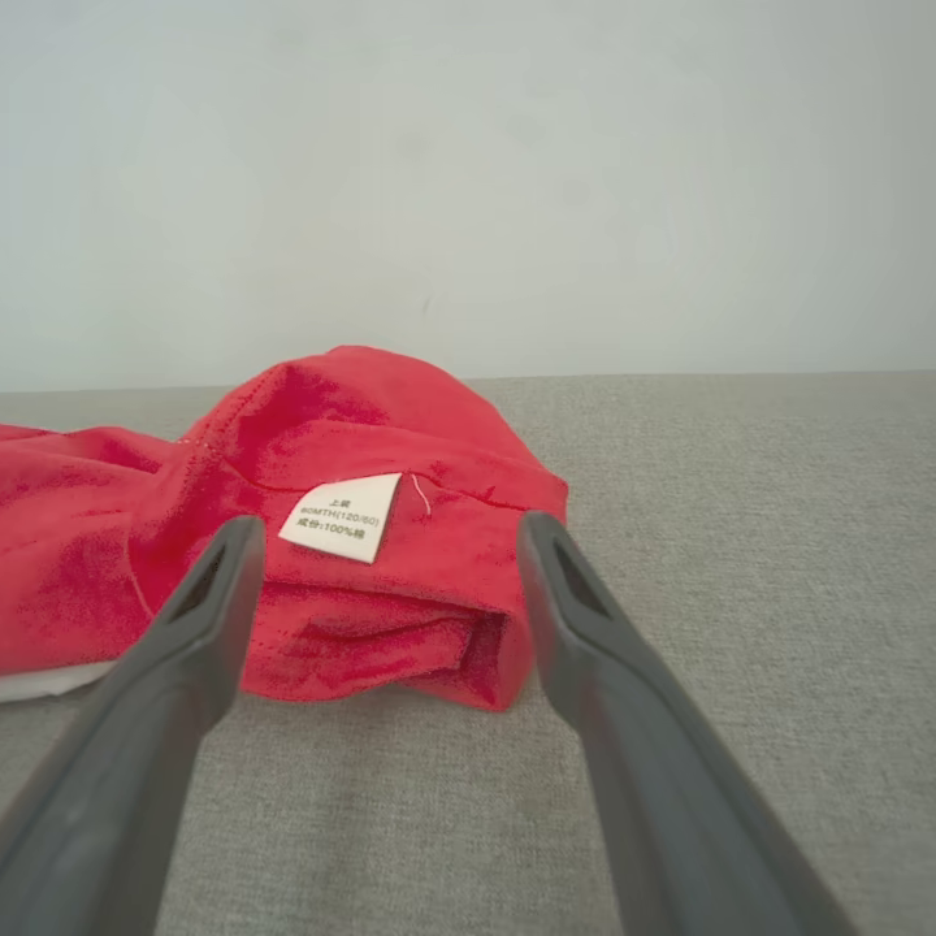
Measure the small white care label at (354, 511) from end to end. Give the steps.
Physical span ~ 2.5 cm
Endpoints: (304, 496), (387, 521)
Apparent span = sqrt((387 - 304)**2 + (521 - 496)**2) = 87 px
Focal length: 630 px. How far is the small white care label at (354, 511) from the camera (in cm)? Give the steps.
Depth = focal length * physical span / apparent span = 630 * 2.5 / 87 = 18.1 cm
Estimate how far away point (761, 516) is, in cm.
24.7
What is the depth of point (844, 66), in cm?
41.6
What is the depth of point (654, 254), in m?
0.498
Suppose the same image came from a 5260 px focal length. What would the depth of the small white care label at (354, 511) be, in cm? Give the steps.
Depth = focal length * physical span / apparent span = 5260 * 2.5 / 87 = 151.1 cm
